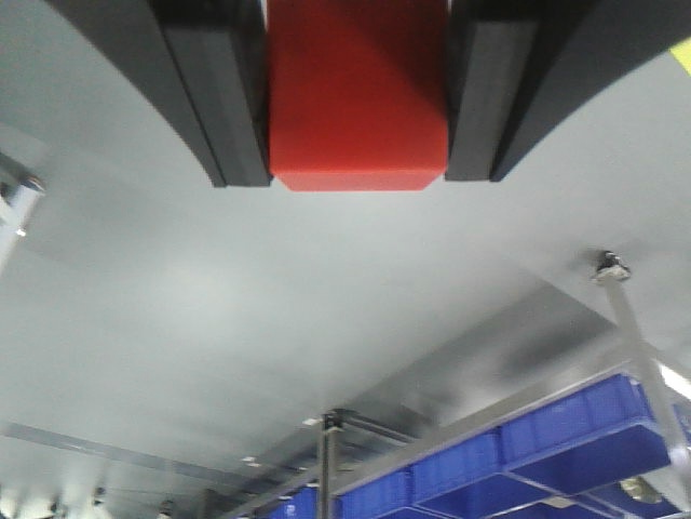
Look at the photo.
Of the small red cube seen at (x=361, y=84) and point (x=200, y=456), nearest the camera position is the small red cube seen at (x=361, y=84).
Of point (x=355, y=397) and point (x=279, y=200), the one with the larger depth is point (x=355, y=397).
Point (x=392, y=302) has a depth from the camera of 6 feet.
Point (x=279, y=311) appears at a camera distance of 6 feet.
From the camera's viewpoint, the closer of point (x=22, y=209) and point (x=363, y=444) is point (x=22, y=209).
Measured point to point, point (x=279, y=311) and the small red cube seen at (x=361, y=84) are 6 feet apart.
